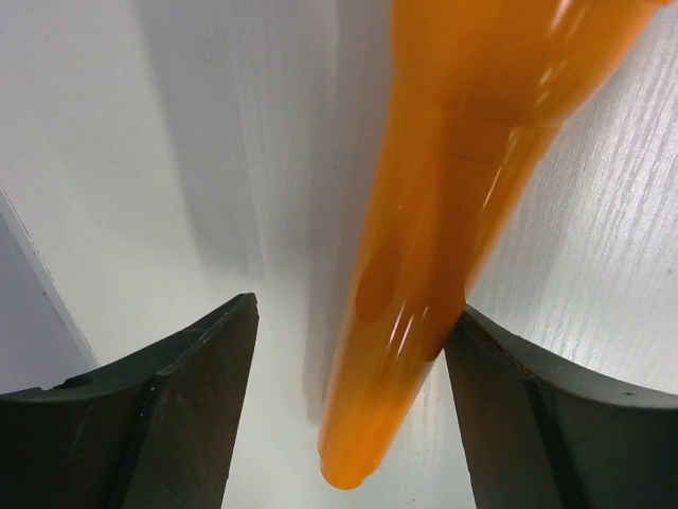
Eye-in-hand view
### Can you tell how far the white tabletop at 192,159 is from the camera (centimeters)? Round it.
13 centimeters

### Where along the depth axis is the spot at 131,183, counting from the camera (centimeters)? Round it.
14 centimeters

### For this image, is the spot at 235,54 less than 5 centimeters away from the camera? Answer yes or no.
no

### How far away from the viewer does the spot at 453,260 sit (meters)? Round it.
0.10 meters

